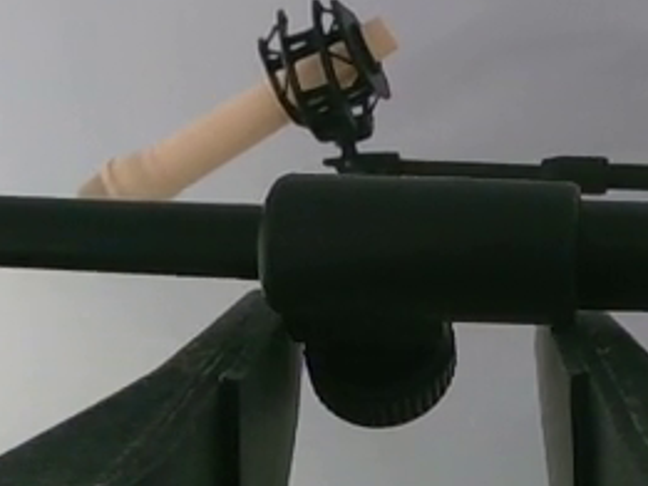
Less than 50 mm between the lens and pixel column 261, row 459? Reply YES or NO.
NO.
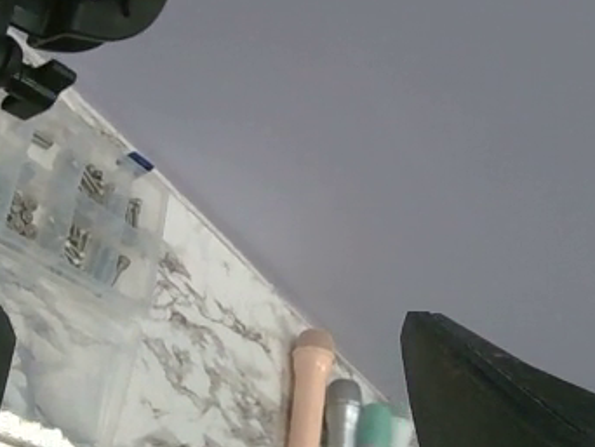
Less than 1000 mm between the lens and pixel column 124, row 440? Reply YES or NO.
YES.
